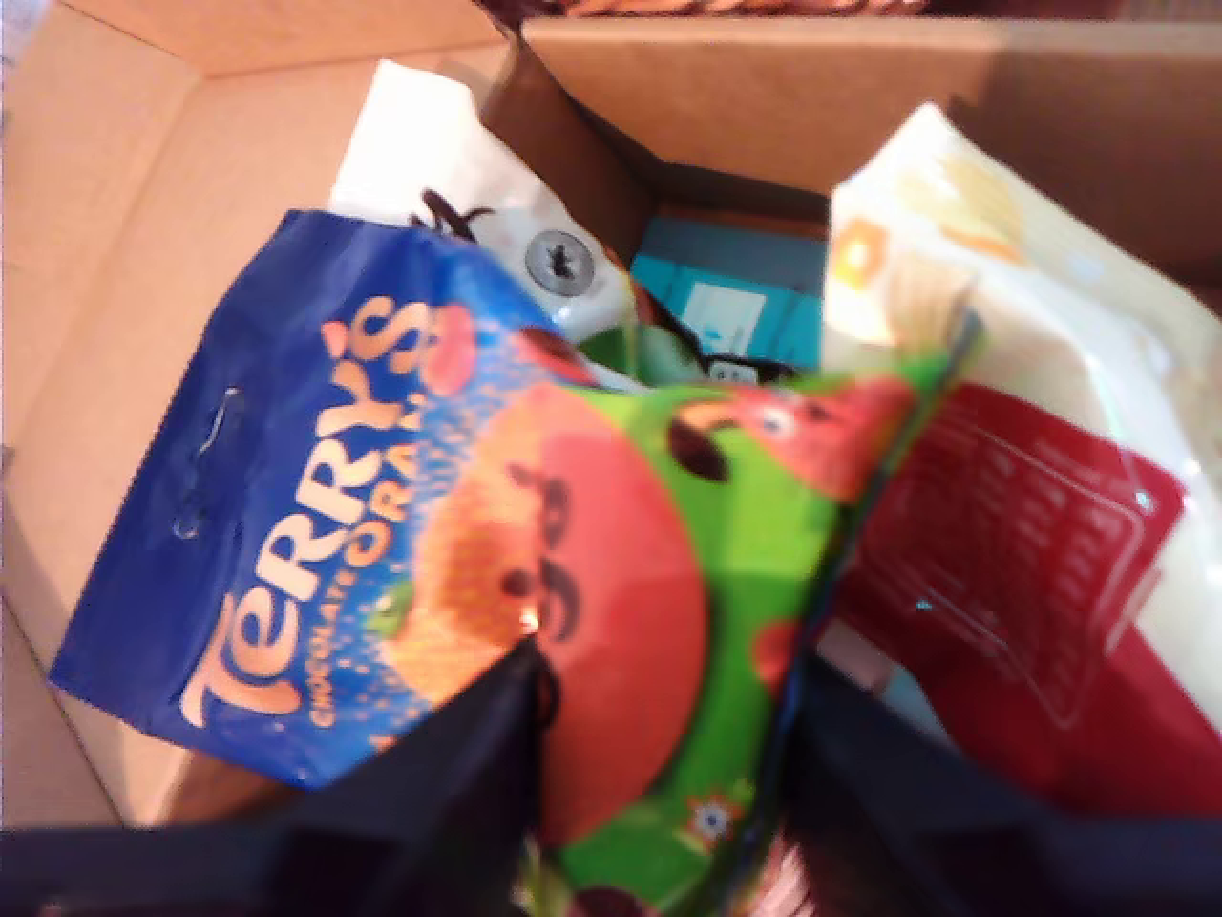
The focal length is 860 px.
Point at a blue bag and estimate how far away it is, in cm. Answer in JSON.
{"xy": [358, 354], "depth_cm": 15.2}
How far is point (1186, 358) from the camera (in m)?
0.11
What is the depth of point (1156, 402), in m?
0.10
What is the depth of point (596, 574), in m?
0.10
